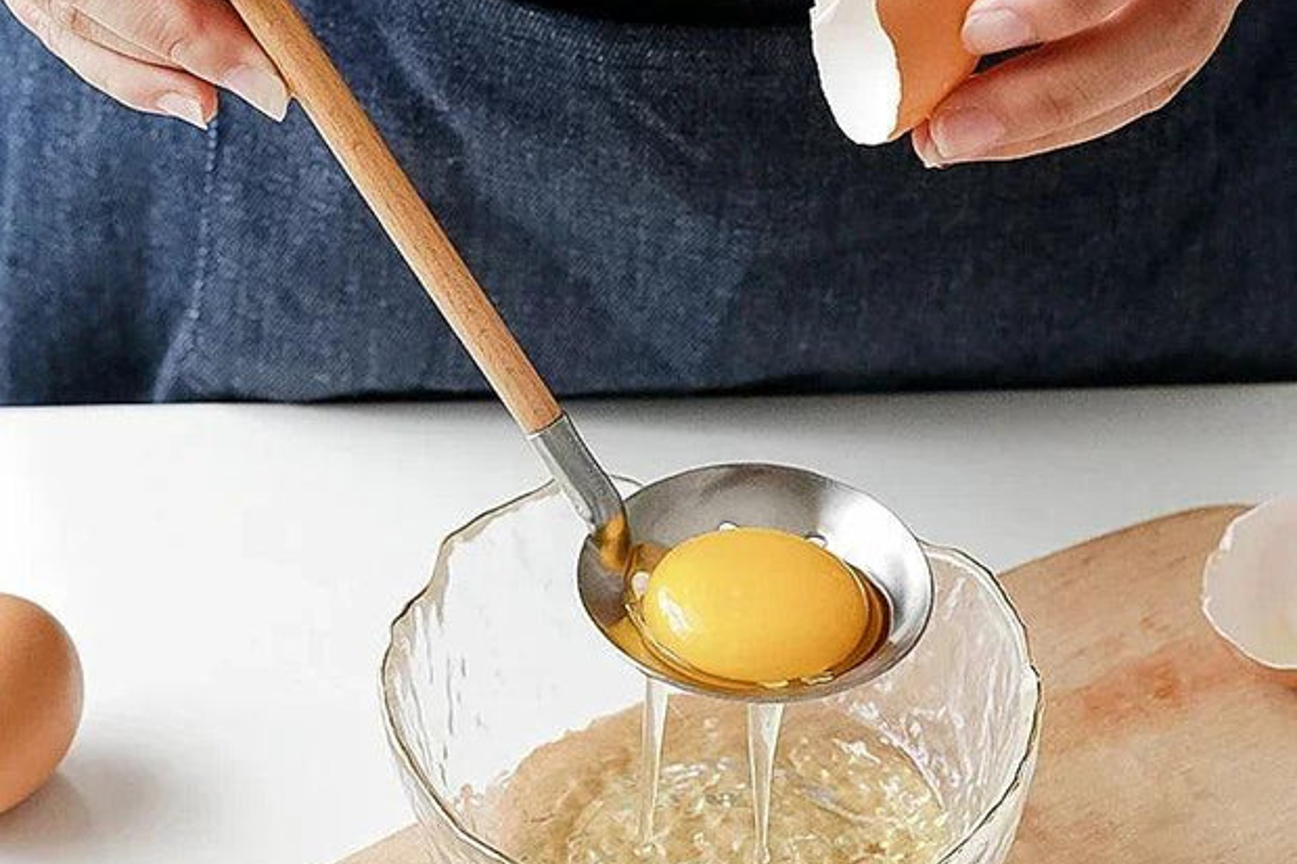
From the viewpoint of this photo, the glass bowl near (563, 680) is 773 millimetres away.
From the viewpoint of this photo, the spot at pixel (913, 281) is 882 millimetres away.
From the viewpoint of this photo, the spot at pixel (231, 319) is 894 millimetres away.
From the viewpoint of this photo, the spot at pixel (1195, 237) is 895 millimetres away.
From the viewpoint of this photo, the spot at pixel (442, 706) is 741 millimetres away.
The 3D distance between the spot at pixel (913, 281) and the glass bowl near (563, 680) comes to 169 millimetres.
